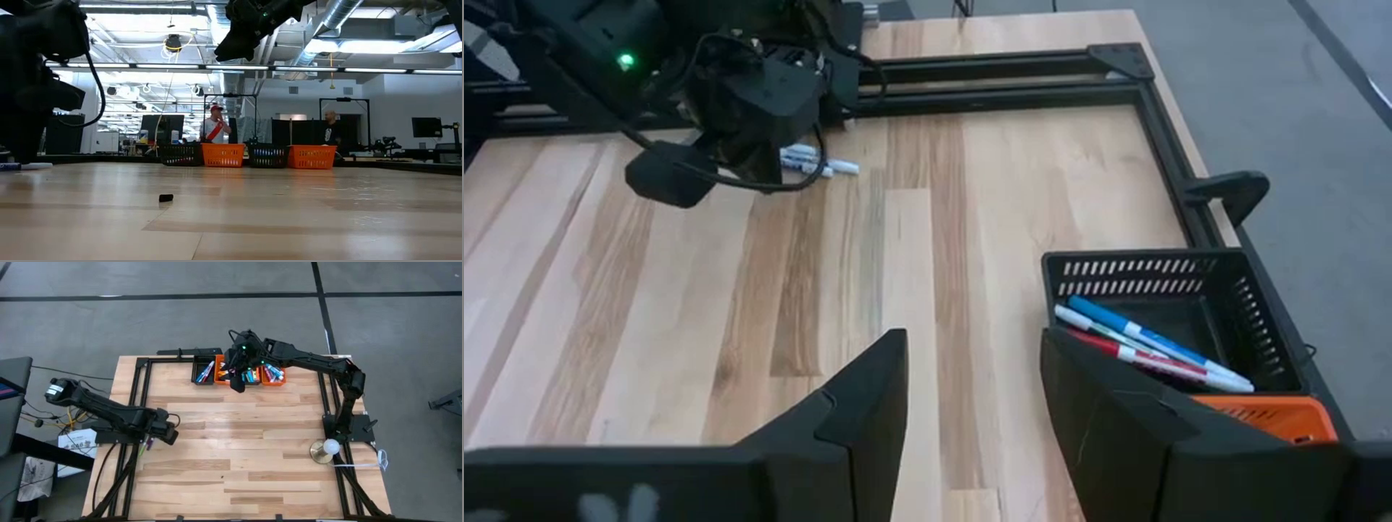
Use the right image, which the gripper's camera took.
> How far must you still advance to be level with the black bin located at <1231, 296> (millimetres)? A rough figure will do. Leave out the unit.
229
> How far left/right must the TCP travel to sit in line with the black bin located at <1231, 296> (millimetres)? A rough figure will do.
220 right
